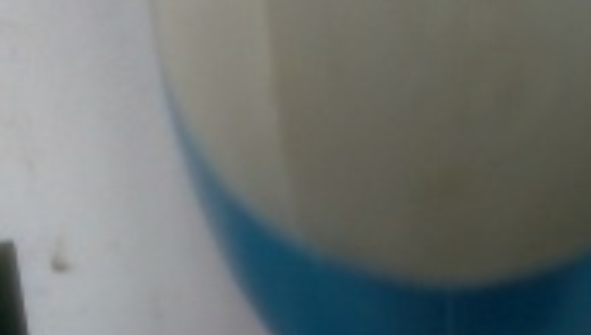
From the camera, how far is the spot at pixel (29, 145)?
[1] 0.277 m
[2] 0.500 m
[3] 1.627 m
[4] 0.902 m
[1]

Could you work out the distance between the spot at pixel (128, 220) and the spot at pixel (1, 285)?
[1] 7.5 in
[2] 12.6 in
[1]

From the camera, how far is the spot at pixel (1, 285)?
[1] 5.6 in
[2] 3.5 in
[2]

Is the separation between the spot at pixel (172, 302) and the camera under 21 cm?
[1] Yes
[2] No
[2]

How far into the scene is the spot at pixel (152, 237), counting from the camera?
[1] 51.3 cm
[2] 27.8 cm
[2]

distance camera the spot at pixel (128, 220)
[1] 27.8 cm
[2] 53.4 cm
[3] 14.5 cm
[1]

